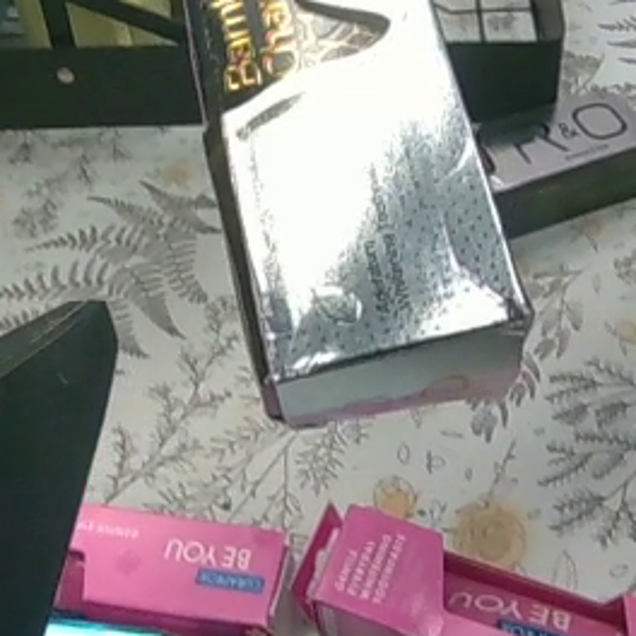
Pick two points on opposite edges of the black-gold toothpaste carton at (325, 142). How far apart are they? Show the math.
Physical size: about 4.9 cm
Endpoints: (210, 168), (464, 111)
Apparent size = sqrt((464 - 210)^2 + (168 - 111)^2) = 260 px
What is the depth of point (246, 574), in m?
0.31
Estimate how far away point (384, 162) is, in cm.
17.2
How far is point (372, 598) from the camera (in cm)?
30.5
